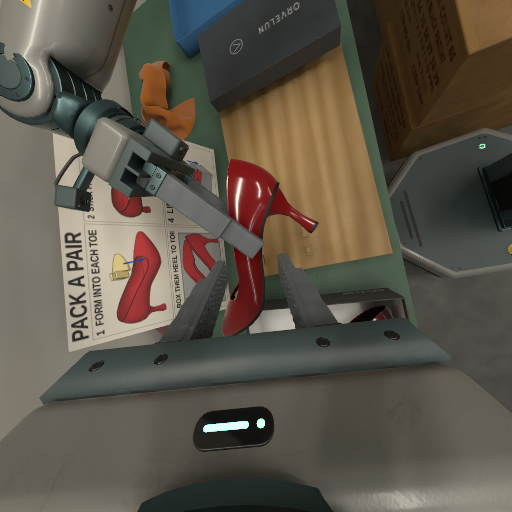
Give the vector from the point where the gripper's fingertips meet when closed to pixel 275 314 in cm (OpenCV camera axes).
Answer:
(5.0, 12.7, 24.4)

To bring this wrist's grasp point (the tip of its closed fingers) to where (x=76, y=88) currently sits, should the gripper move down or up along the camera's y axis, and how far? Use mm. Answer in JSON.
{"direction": "up", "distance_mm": 179}

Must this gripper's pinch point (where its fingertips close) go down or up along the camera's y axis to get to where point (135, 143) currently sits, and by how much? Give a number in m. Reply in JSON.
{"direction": "up", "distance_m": 0.106}

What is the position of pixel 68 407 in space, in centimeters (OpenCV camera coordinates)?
(-5.4, 4.4, 5.5)

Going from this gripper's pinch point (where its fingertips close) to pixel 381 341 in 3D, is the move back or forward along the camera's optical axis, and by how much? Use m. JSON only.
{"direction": "back", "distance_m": 0.143}

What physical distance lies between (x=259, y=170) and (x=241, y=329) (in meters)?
0.209

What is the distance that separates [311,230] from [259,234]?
6.8 centimetres

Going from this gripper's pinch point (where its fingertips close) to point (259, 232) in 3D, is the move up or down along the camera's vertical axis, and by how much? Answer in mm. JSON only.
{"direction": "up", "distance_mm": 40}

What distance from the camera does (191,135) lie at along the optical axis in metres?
0.541

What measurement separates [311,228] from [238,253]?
0.097m

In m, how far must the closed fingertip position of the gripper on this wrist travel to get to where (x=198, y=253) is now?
0.278

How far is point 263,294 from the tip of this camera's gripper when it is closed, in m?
0.055

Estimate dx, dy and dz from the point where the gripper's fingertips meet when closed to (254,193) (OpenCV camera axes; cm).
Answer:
(0.2, -8.1, 0.1)

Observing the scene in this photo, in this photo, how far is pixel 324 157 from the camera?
1.337 feet

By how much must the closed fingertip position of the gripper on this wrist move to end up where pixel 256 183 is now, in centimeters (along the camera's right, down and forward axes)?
(0.5, -9.1, 0.0)

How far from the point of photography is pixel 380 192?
1.240ft

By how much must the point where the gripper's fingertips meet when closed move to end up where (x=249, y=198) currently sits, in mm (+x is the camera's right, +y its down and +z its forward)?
(-3, -76, 2)

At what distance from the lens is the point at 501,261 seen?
70.4cm

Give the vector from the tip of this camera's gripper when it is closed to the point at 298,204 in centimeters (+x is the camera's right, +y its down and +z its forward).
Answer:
(9.9, -12.8, 21.9)

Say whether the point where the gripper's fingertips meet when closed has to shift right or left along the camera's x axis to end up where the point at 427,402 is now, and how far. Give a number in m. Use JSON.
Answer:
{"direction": "right", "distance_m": 0.045}
